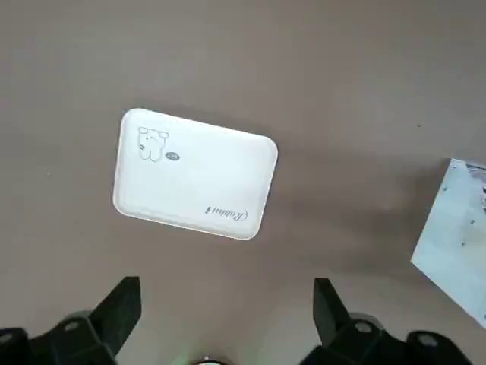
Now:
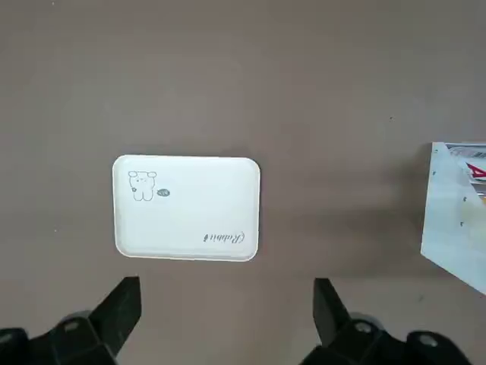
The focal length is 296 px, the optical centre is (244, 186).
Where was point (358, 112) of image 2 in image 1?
[388, 113]
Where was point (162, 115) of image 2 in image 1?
[186, 74]
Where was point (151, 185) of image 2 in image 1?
[161, 145]
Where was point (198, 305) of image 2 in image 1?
[188, 273]
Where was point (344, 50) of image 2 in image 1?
[391, 45]
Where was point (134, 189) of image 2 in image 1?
[141, 147]
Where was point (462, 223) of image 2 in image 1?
[463, 244]
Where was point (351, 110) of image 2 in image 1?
[382, 110]
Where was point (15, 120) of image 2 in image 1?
[17, 43]
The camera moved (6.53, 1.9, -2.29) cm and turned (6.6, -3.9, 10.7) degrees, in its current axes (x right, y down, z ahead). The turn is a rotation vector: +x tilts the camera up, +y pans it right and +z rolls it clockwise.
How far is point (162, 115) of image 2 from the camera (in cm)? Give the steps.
Match in image 1: (186, 74)
Lens distortion: small
Without the rotation = (186, 74) rotated by (-6.6, 3.9, -10.7) degrees = (192, 123)
Parallax in x = 192 - 162 = 30 px
Pixels from centre = 192 - 244 = -52 px
Depth = (focal length * move right - pixels from centre * move ahead) / parallax = (296 * 6.53 - (-52) * (-2.29)) / 30 = (1932.88 - 119.08) / 30 = 1813.8 / 30 = 60.5 cm
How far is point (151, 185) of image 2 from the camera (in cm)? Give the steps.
Match in image 1: (161, 145)
Lens distortion: small
Without the rotation = (161, 145) rotated by (-6.6, 3.9, -10.7) degrees = (180, 193)
Parallax in x = 180 - 151 = 29 px
Pixels from centre = 180 - 244 = -64 px
Depth = (focal length * move right - pixels from centre * move ahead) / parallax = (296 * 6.53 - (-64) * (-2.29)) / 29 = (1932.88 - 146.56) / 29 = 1786.32 / 29 = 61.6 cm
